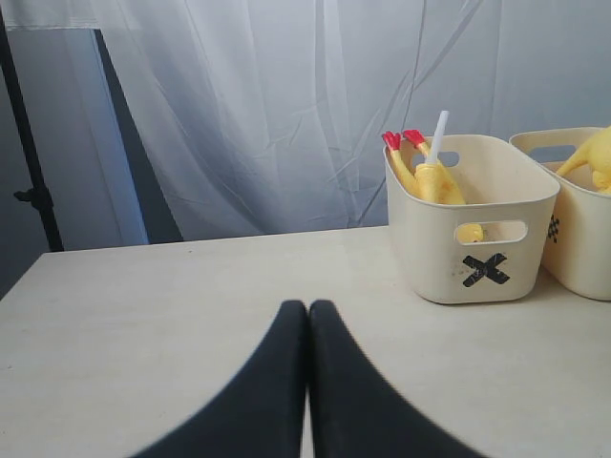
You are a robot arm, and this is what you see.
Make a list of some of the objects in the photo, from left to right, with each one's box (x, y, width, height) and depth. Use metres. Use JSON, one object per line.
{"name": "black metal stand", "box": [0, 9, 64, 243], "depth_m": 0.835}
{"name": "white plastic curtain", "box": [2, 0, 609, 239], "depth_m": 0.871}
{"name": "yellow toy with red tip", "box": [383, 132, 37, 66], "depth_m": 0.659}
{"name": "beige plastic bin", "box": [384, 135, 175, 168], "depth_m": 0.679}
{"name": "beige plastic bin", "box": [510, 127, 101, 174], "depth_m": 0.563}

